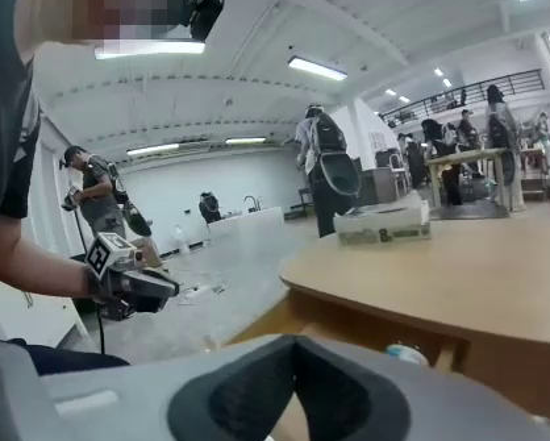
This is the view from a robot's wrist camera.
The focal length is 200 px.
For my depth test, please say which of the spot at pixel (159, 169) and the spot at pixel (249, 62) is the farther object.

The spot at pixel (159, 169)

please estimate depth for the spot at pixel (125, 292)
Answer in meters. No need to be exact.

0.3 meters

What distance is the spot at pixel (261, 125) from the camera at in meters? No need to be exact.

5.2 meters

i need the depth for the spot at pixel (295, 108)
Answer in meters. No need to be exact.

4.7 meters

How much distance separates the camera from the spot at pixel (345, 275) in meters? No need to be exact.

0.4 meters

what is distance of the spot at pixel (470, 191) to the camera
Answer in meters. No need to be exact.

2.4 meters

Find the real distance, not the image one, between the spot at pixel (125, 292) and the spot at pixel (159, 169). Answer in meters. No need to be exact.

5.9 meters

